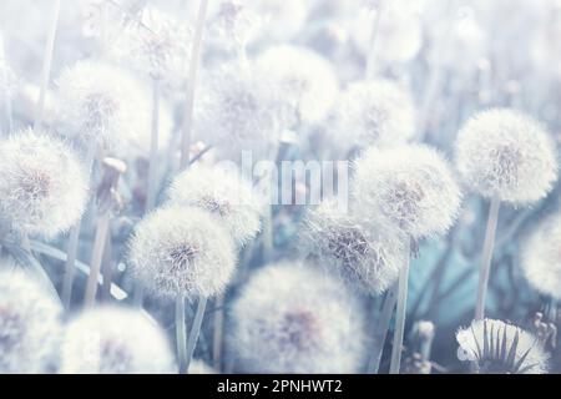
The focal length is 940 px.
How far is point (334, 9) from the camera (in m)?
0.495
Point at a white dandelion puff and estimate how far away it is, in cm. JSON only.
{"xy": [297, 323], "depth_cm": 35.8}
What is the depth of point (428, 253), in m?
0.457
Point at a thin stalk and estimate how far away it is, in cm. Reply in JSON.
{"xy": [75, 242], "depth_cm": 39.5}
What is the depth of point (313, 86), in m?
0.433
